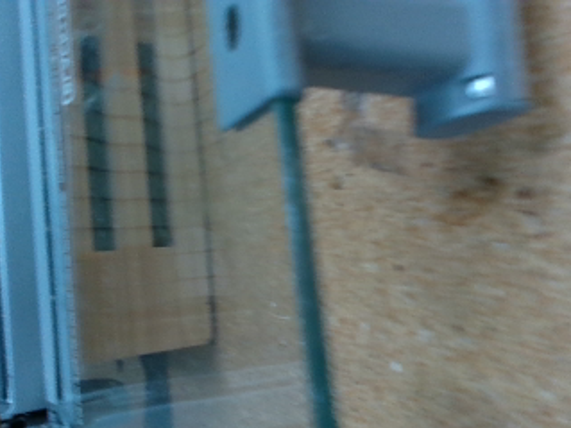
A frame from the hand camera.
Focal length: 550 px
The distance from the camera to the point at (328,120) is 6.6 inches.
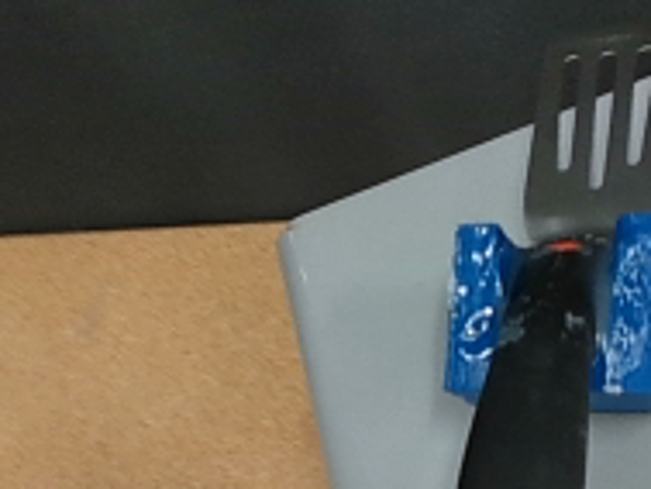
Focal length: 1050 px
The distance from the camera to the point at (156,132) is 24.8 inches.
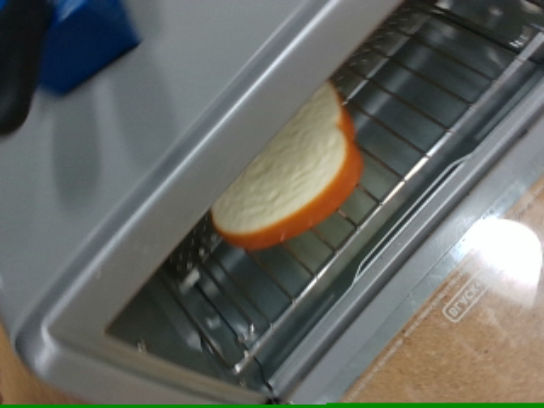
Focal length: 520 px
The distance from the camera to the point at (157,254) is 8.6 inches.
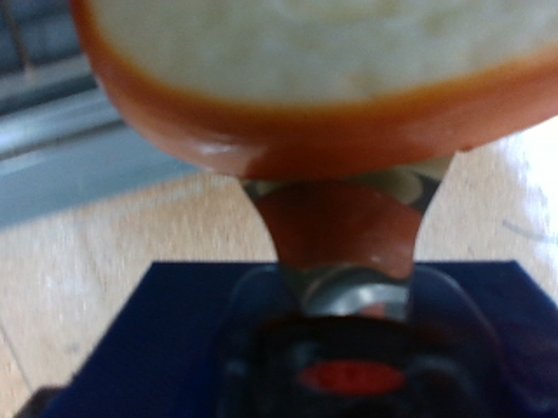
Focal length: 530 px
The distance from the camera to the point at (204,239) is 9.9 inches.
